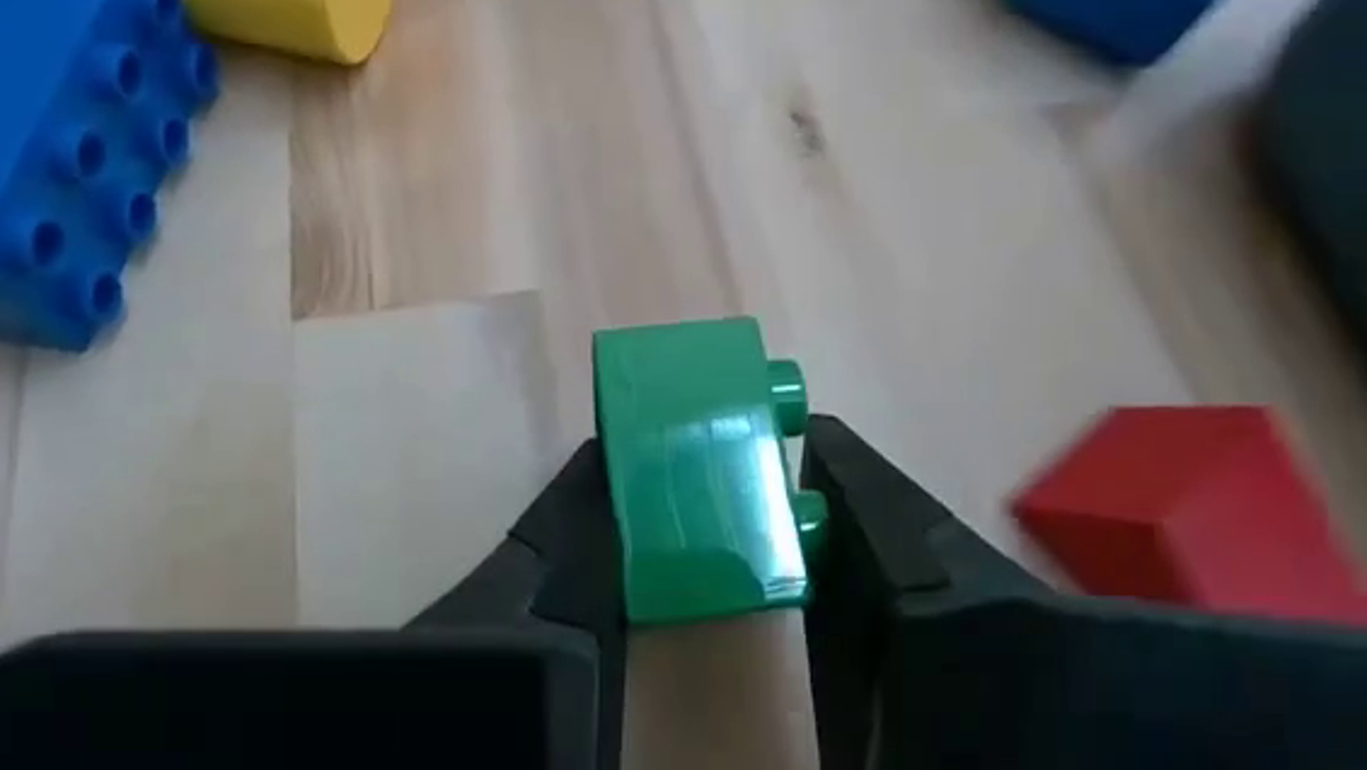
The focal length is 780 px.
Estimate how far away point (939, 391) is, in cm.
13.5
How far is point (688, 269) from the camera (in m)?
0.142
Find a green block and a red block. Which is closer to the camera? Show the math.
Green block: pixel (702, 405), depth: about 8.5 cm
Red block: pixel (1169, 512), depth: about 10.8 cm
Depths: 8.5 < 10.8
Closer to the camera: green block
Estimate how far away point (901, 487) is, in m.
0.083
